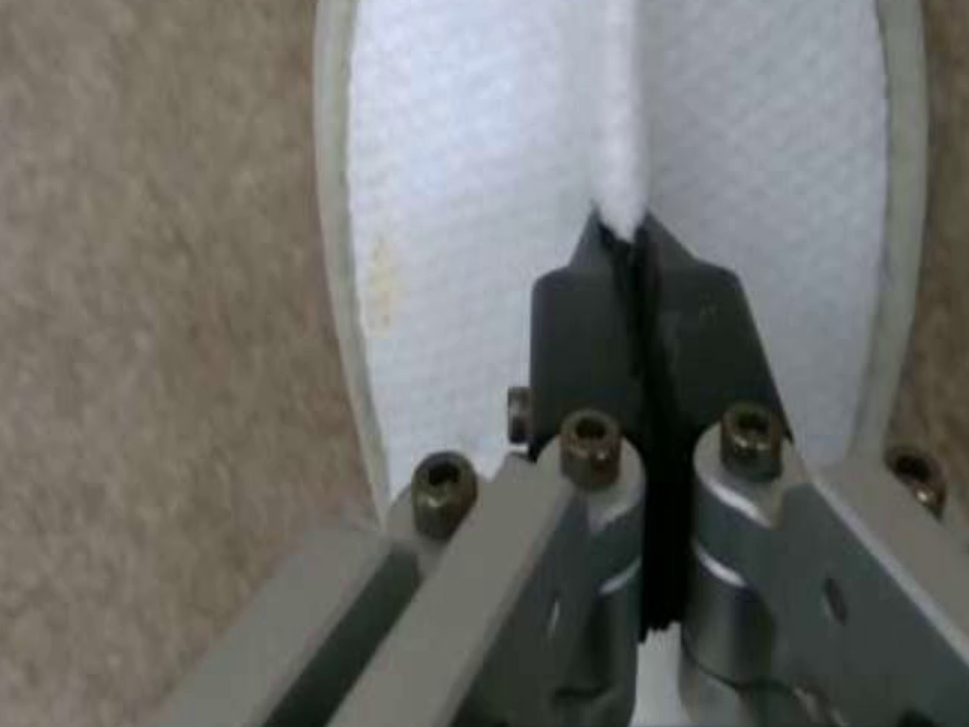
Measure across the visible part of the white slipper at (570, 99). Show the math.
Physical span ≈ 12.3 cm
Edges: (315, 118), (923, 73)
Span in pixels = √((923 - 315)² + (118 - 73)²) = 610 px
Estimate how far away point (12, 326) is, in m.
0.18
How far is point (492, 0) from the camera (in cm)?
13.8
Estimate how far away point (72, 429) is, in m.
0.19
